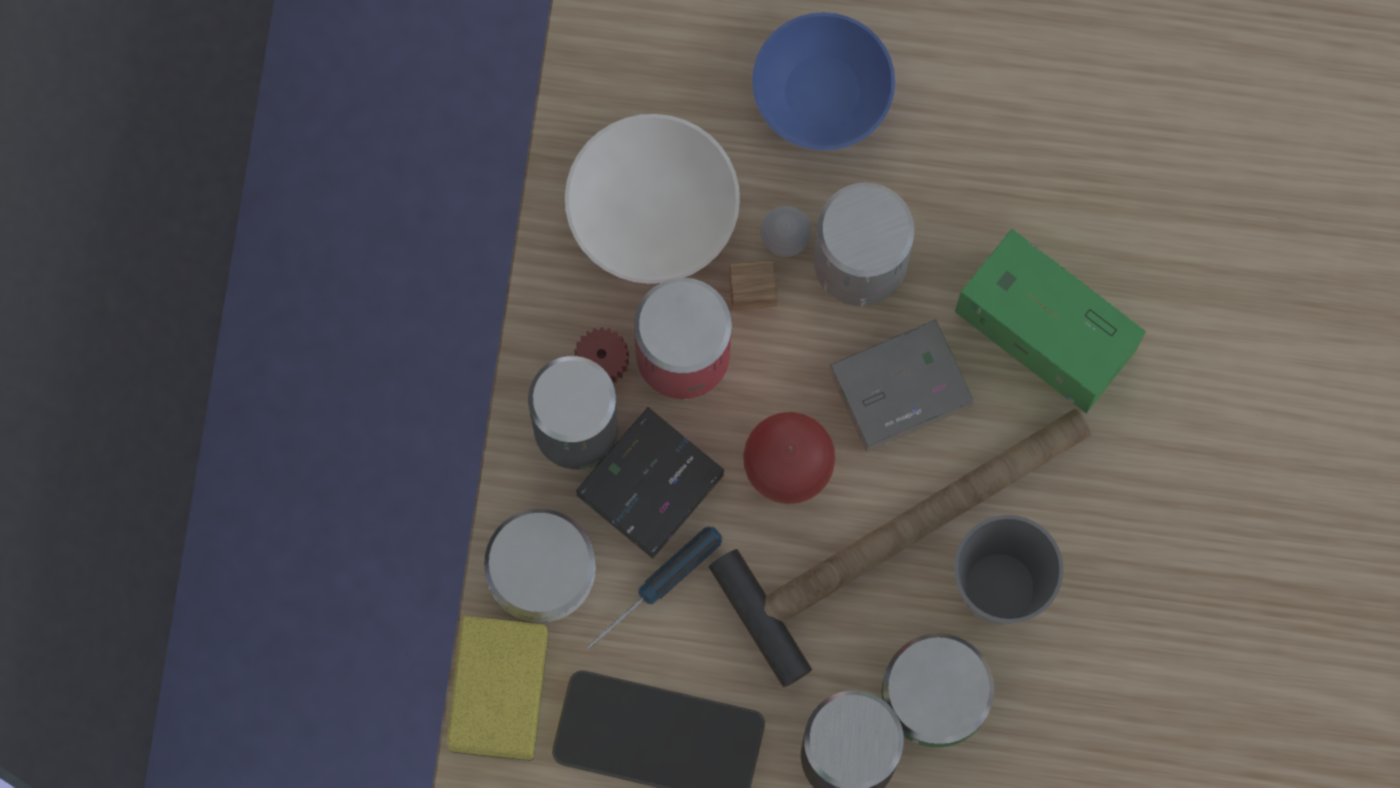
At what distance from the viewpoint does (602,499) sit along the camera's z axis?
315.2 cm

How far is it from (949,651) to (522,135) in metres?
1.247

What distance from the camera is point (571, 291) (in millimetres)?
3212

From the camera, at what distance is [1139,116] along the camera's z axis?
10.635 feet

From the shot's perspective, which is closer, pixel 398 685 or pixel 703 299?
pixel 703 299

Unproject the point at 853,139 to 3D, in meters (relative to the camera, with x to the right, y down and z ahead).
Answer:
(0.121, -0.200, 3.206)

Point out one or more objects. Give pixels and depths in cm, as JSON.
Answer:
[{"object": "ball", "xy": [785, 231], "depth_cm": 318.2}]

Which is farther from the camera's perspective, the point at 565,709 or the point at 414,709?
the point at 414,709

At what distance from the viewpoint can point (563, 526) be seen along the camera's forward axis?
10.300 feet

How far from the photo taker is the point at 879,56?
3.225 metres

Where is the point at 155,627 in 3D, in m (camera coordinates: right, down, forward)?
(-0.535, 0.229, 4.011)

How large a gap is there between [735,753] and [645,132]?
0.495 m

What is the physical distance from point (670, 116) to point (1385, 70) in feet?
1.876

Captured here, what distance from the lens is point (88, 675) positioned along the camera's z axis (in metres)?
3.653

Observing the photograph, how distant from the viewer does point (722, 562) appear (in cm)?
314.3

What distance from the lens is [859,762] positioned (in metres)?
3.028

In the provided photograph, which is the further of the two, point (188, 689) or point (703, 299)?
point (188, 689)

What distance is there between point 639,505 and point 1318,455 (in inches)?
20.95
